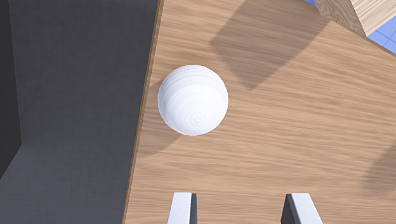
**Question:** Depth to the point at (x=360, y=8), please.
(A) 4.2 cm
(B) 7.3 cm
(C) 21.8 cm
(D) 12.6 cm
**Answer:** D

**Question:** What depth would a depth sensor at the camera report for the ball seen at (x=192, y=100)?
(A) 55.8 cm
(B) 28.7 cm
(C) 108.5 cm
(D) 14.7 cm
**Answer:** D

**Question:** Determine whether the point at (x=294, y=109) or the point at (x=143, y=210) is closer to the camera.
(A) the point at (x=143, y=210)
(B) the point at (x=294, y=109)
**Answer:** B

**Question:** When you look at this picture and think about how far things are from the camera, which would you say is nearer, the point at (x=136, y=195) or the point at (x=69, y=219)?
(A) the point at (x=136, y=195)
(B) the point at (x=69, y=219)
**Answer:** A

